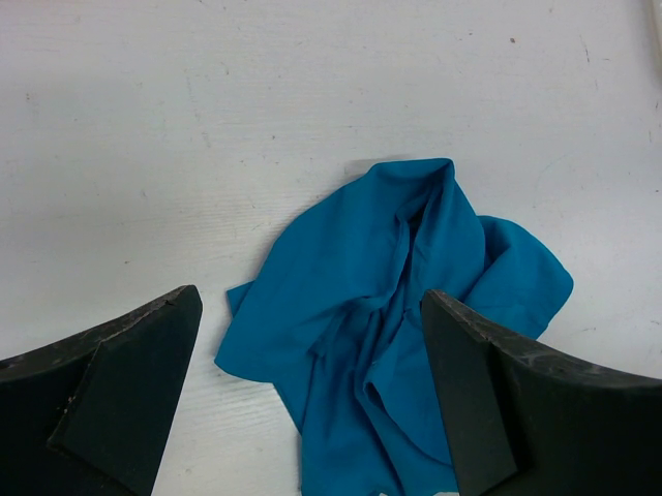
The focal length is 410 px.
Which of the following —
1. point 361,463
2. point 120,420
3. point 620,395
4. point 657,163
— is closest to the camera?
point 620,395

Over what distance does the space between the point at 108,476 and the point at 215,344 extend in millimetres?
227

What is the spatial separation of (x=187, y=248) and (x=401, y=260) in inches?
6.49

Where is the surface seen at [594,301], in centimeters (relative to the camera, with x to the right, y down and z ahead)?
(30.4, 5.5, 45.0)

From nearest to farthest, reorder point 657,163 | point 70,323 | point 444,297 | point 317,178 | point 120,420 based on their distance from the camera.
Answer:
1. point 120,420
2. point 444,297
3. point 70,323
4. point 317,178
5. point 657,163

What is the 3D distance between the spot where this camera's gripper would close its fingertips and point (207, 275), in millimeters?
185

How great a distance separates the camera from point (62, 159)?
0.285 meters

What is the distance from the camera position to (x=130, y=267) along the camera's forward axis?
0.971 feet

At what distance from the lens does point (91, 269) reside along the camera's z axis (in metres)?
0.288

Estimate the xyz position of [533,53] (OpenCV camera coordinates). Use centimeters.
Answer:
(23.0, -21.8, 44.0)

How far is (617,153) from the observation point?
18.73 inches

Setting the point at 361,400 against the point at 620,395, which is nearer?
the point at 620,395

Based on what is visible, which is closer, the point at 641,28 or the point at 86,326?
the point at 86,326

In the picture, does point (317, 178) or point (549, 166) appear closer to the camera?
point (317, 178)

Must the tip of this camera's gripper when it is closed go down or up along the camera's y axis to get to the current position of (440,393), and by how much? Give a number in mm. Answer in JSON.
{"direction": "down", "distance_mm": 27}

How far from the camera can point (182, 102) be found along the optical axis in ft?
1.031

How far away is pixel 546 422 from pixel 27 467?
0.287ft

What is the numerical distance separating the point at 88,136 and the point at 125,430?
0.263 meters

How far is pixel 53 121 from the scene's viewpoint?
28.4cm

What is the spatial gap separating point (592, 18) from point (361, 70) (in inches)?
12.67

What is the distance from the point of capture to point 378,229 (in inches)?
12.76

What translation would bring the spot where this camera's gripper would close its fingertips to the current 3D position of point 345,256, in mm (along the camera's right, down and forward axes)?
(22, -13, 148)

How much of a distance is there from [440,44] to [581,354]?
36.1 centimetres

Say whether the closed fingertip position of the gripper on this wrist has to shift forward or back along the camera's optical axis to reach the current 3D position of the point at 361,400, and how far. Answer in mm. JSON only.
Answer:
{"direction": "forward", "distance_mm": 154}

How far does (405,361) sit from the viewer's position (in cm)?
30.6

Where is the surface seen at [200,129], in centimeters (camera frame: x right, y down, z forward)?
(-9.7, -9.6, 31.8)

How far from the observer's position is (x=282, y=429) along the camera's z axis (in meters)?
0.327
